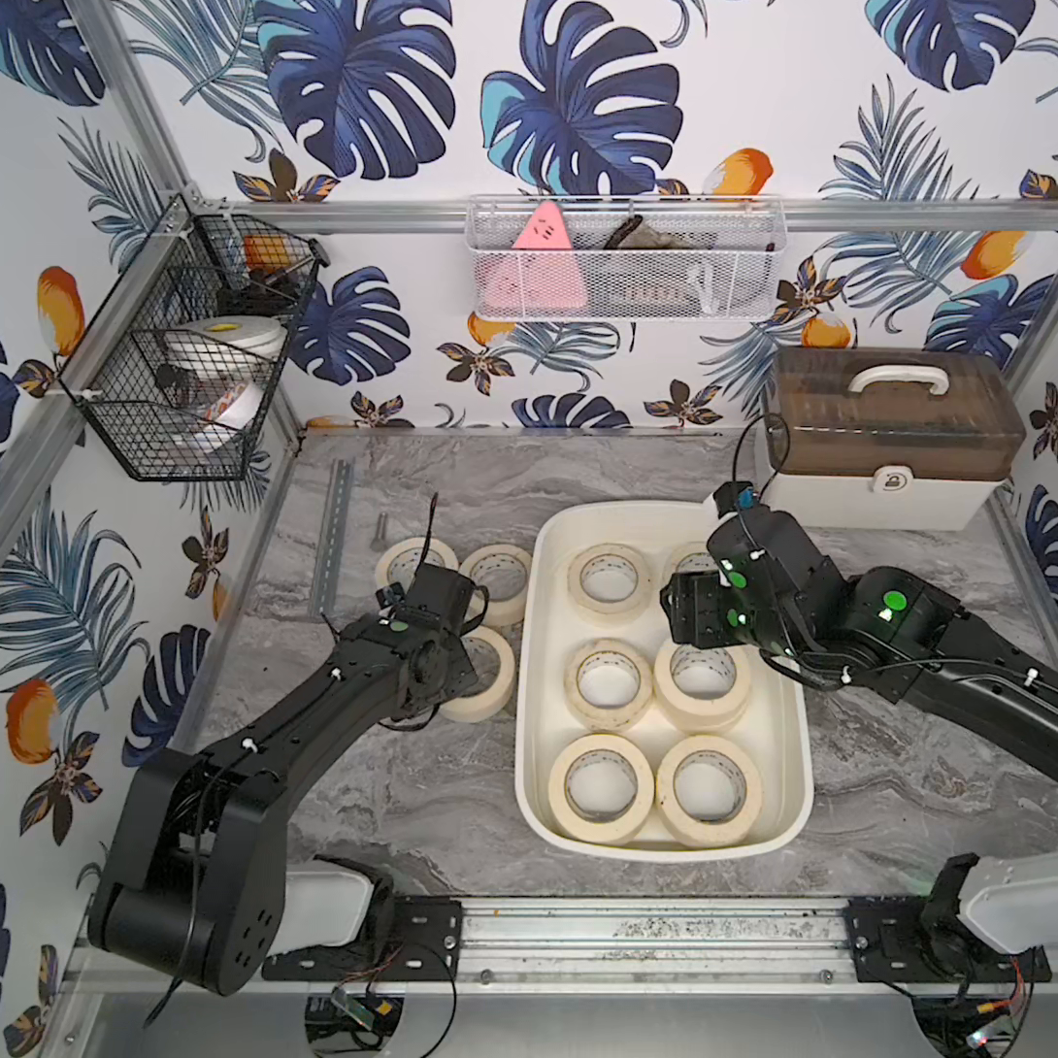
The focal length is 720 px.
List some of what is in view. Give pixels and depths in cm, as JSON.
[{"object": "black wire basket", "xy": [180, 365], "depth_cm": 82.4}, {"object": "aluminium base rail", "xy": [565, 942], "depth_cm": 76.8}, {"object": "pink triangular object", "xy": [542, 273], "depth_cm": 88.6}, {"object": "white object in basket", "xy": [212, 364], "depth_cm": 82.2}, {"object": "brown lidded storage box", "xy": [896, 439], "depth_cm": 97.0}]
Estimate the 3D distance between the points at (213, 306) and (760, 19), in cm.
74.6
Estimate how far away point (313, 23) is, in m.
0.789
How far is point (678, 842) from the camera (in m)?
0.782
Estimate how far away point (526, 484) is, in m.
1.164
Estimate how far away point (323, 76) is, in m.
0.835
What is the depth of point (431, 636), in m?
0.653
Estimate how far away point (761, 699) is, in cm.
92.8
